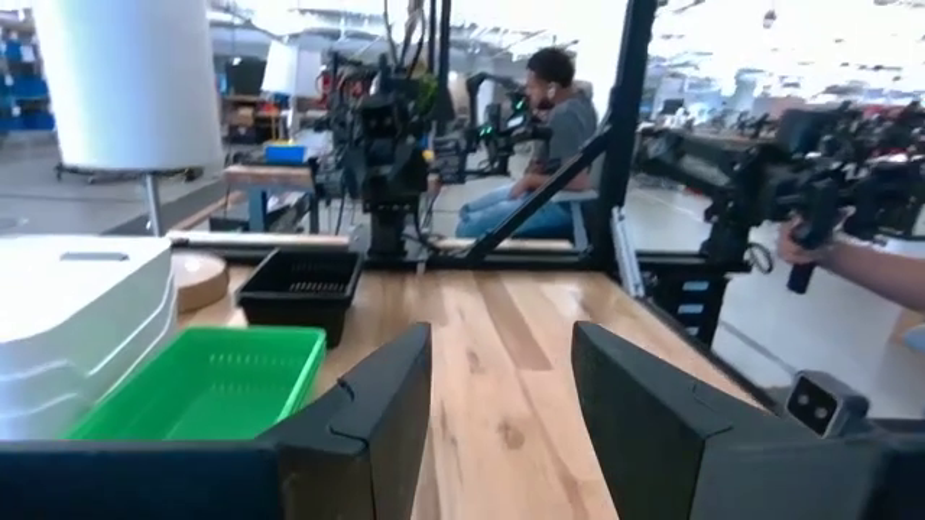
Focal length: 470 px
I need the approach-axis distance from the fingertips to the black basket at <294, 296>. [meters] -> About 0.341 m
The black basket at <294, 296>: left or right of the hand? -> Left
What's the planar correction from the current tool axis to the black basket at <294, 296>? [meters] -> 0.187 m left, 0.139 m down
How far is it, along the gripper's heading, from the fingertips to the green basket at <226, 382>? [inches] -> About 9.5 in
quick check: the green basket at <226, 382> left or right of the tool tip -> Left
